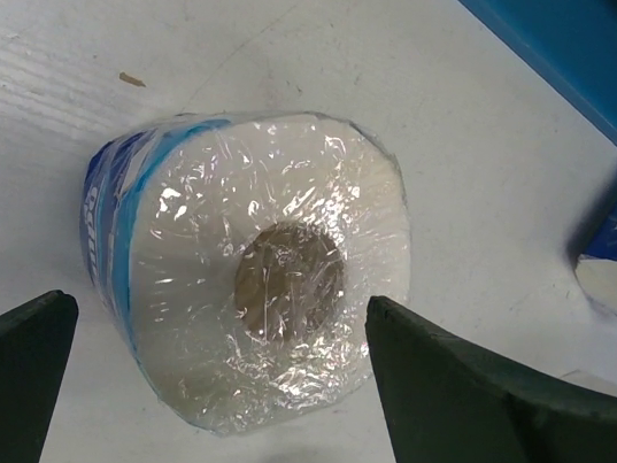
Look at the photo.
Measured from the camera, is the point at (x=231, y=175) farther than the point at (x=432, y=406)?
yes

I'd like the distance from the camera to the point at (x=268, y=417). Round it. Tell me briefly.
The camera is separated from the point at (x=268, y=417) by 6 inches.

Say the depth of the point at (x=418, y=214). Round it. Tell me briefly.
From where the picture was taken, the point at (x=418, y=214) is about 13 inches away.

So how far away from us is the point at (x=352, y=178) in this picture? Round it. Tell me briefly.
The point at (x=352, y=178) sits 6 inches from the camera.

